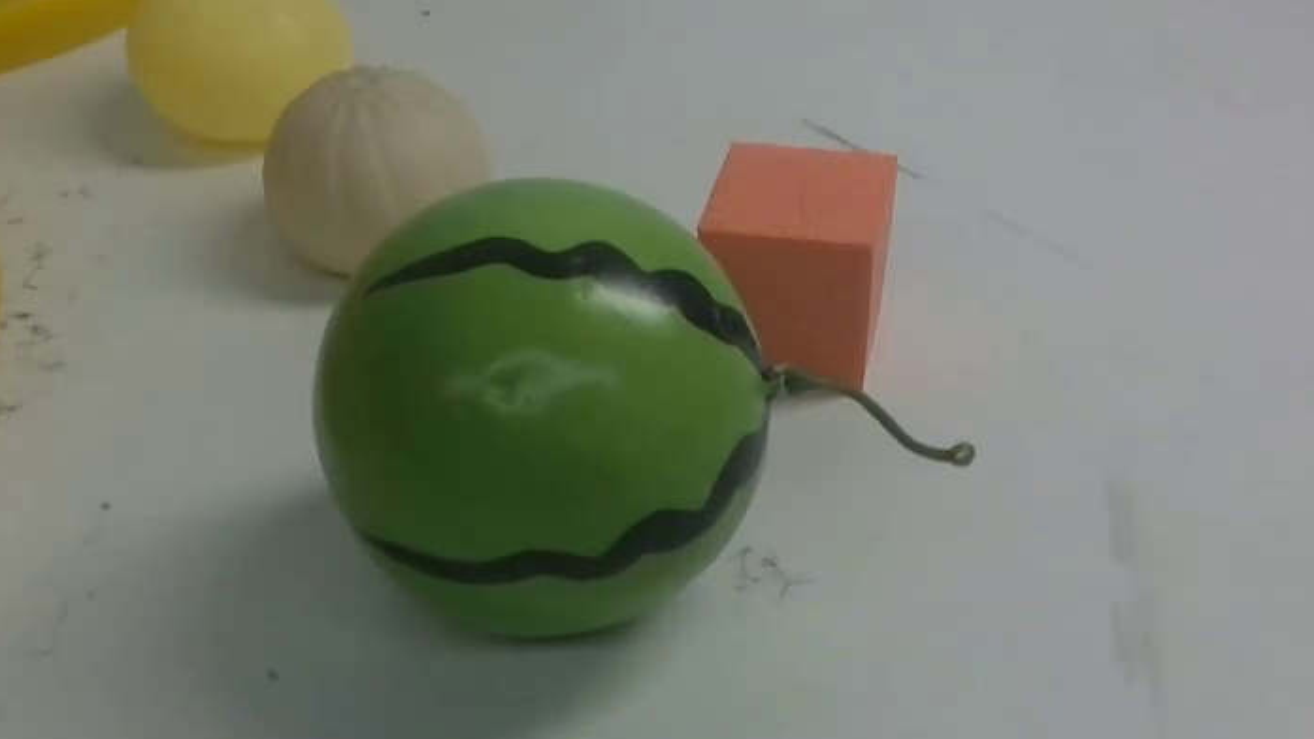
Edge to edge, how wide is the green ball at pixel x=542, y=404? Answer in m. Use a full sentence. Side to side, the width of the green ball at pixel x=542, y=404 is about 0.069 m.
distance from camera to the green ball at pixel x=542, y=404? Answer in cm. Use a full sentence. From the lens, the green ball at pixel x=542, y=404 is about 24.7 cm away.
